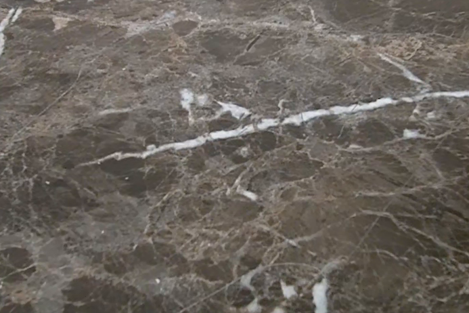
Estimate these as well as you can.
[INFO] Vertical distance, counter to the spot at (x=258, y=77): 0.0 centimeters
